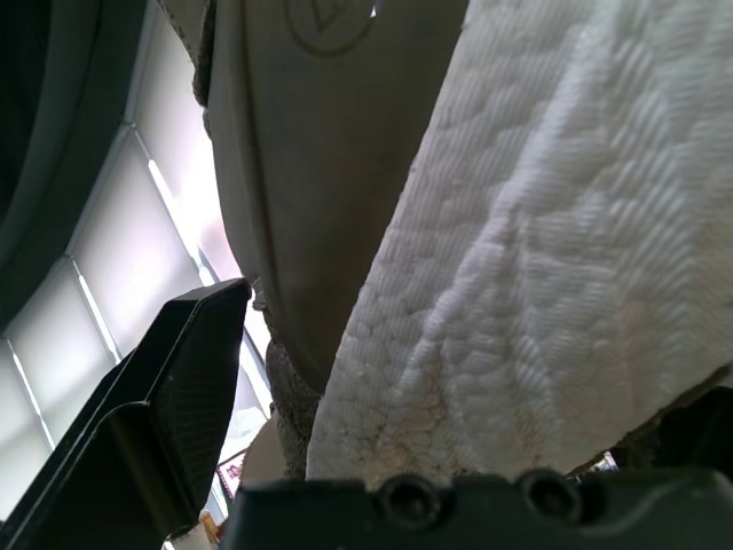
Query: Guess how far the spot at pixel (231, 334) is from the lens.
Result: About 8.5 cm.
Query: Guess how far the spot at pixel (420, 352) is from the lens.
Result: About 6.5 cm.
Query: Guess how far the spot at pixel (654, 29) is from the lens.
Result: About 5.2 cm.
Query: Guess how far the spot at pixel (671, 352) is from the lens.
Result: About 6.1 cm.
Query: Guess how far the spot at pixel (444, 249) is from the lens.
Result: About 6.3 cm.
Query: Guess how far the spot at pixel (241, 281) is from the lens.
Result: About 8.4 cm.
